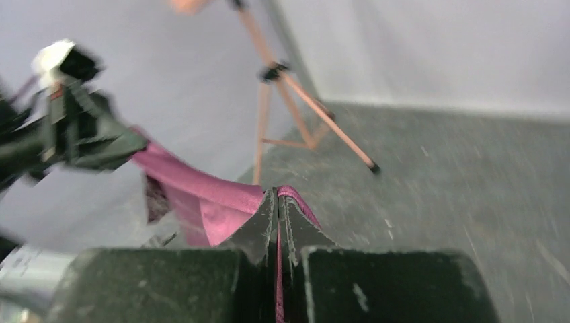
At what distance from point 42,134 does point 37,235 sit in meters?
0.551

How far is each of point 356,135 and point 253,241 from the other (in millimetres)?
732

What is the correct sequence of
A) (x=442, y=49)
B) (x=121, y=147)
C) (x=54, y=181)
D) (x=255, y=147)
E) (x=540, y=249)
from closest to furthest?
(x=121, y=147) → (x=540, y=249) → (x=442, y=49) → (x=54, y=181) → (x=255, y=147)

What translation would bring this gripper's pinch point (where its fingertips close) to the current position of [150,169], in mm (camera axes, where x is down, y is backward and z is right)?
(-9, -143, -133)

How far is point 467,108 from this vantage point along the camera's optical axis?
65.8cm

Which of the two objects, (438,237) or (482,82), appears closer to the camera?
(438,237)

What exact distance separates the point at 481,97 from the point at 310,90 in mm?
554

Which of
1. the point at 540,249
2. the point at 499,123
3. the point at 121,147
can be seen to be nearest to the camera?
the point at 121,147

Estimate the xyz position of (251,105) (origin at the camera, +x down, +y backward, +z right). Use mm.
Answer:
(-194, -985, -108)

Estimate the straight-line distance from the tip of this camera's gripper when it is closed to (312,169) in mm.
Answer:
607

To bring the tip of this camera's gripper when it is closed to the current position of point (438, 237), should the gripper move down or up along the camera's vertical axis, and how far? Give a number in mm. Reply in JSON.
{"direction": "down", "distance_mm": 104}

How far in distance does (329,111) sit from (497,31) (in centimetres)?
48.4

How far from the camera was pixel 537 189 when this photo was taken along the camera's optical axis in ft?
1.474

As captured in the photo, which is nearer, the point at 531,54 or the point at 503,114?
the point at 531,54

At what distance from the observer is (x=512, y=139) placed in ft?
1.771

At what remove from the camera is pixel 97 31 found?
2.278ft

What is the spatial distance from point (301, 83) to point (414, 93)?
42.6 centimetres

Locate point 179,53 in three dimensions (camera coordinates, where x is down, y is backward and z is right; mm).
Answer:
(-308, -817, -295)

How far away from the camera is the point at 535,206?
16.98 inches

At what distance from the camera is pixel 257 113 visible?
100.2cm

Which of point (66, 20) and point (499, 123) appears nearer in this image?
point (499, 123)

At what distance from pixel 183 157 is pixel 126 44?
1.099 ft

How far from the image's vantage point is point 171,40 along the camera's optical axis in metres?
0.797

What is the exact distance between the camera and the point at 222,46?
34.93 inches

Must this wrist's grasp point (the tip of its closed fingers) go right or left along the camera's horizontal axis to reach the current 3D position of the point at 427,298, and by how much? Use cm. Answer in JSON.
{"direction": "right", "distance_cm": 1.6}

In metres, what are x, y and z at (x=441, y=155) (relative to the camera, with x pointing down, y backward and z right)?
(-0.015, -0.592, 0.324)

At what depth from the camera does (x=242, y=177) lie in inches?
35.41
